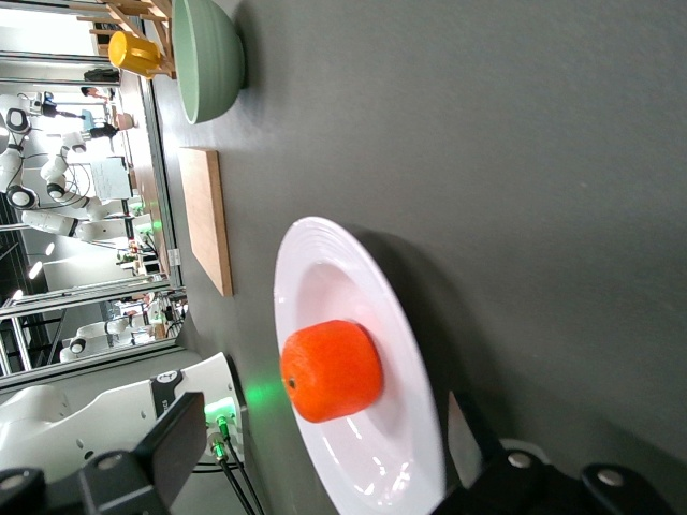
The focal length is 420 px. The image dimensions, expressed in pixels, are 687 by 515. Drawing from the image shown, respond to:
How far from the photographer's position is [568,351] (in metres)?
0.150

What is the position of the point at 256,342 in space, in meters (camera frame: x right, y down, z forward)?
(-0.129, 0.118, 0.587)

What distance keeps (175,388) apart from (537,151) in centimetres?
75.6

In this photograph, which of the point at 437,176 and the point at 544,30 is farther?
the point at 437,176

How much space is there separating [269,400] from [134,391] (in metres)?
0.309

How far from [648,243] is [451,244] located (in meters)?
0.085

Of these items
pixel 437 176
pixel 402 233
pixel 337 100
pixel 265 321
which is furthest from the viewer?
pixel 265 321

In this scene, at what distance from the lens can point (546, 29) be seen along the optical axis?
0.140 m

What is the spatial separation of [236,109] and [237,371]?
0.454 meters

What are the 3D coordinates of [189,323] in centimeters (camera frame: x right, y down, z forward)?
(-48.4, 19.8, 127.3)

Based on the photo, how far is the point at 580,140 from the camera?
13.5 centimetres

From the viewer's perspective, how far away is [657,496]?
0.090 meters

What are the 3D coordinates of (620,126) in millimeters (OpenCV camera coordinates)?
(83, -40, 124)

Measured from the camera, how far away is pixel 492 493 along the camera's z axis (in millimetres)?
88

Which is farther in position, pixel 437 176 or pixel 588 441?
pixel 437 176

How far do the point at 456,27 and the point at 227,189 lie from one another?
0.476 meters

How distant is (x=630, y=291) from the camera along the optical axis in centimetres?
12.8

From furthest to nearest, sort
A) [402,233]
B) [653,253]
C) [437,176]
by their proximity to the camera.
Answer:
[402,233] → [437,176] → [653,253]

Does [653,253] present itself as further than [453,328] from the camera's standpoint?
No

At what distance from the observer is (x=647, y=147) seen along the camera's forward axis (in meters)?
0.119

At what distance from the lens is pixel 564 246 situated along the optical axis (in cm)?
14.6

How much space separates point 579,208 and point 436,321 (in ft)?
0.312

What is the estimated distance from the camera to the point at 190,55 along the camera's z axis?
1.561ft
